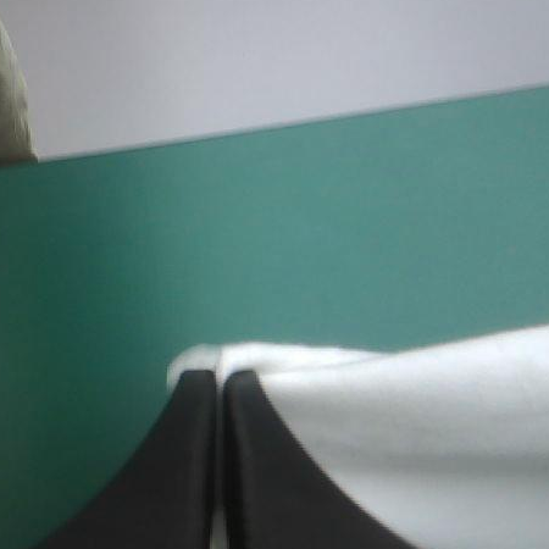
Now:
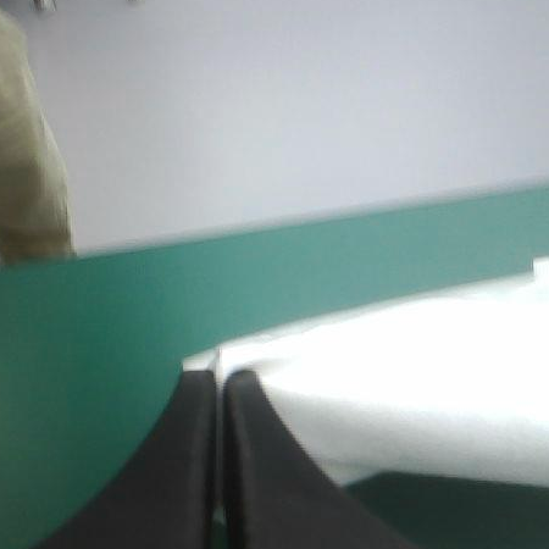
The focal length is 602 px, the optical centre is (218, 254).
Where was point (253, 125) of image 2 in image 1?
[220, 60]
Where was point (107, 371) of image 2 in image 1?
[68, 271]
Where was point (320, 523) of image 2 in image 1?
on the gripper
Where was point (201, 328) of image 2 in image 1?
[159, 233]
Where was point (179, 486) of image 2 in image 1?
on the gripper
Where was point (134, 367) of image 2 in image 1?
[94, 268]
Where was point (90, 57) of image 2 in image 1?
out of view
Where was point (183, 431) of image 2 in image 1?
on the gripper
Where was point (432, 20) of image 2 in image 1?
out of view
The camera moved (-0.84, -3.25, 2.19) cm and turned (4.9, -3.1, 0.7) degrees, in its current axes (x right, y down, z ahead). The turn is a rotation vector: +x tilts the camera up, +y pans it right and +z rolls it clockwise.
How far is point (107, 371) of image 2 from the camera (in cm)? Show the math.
Match in image 1: (68, 271)
Lens distortion: small
Without the rotation = (68, 271) rotated by (-4.9, 3.1, -0.7) degrees = (102, 324)
Parallax in y = 324 - 371 = -47 px
Pixels from centre = 324 - 254 = 70 px
Depth = (focal length * move down - pixels from centre * move ahead) / parallax = (602 * (-3.25) - 70 * 2.19) / (-47) = (-1956.5 - 153.3) / (-47) = -2109.8 / (-47) = 44.9 cm
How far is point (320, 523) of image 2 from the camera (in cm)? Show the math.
Match in image 1: it moves with the camera, so can't triangulate
Estimated depth ≈ 6.8 cm
